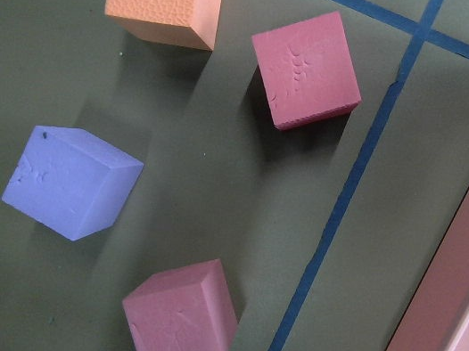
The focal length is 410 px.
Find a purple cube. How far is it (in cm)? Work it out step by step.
Location: (72, 181)
Edge pixels: (22, 156), (121, 208)
Span in pixels = sqrt((121 - 22)^2 + (208 - 156)^2) = 112 px
Real span: about 7.9 cm
Distance from the camera = focal length * real span / span in pixels = 410 * 7.9 / 112 = 28.9 cm
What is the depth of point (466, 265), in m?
0.26
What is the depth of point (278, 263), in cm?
33.8
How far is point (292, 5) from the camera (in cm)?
32.3
